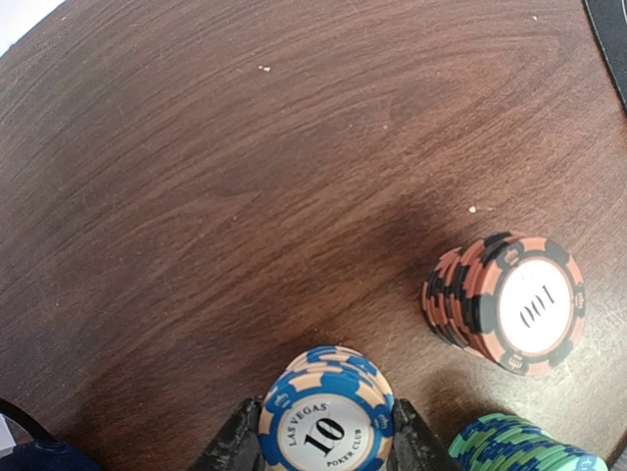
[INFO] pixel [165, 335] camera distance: 120 millimeters
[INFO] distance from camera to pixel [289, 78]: 135 millimeters
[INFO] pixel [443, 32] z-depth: 138 millimeters
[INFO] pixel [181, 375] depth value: 117 millimeters
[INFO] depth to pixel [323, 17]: 141 millimeters
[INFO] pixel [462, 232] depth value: 123 millimeters
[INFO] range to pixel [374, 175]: 127 millimeters
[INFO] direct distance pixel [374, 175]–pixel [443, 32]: 92 millimeters
